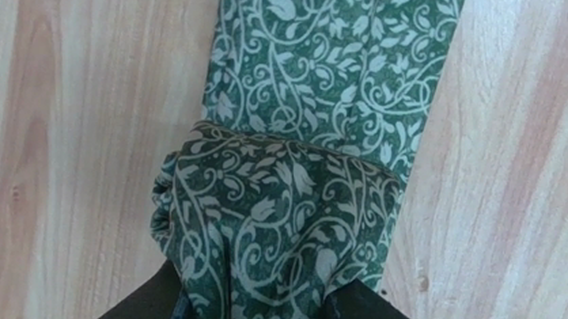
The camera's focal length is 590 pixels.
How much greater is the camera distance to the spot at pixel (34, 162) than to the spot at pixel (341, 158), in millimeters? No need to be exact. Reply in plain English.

33mm more distance.

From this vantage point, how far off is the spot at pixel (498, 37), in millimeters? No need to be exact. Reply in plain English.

It's roughly 154mm from the lens.

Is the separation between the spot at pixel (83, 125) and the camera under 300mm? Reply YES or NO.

YES

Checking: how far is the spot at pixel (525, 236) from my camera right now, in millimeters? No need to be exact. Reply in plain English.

I'd say 162mm.

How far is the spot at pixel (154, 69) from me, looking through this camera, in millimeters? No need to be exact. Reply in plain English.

The depth is 162mm.

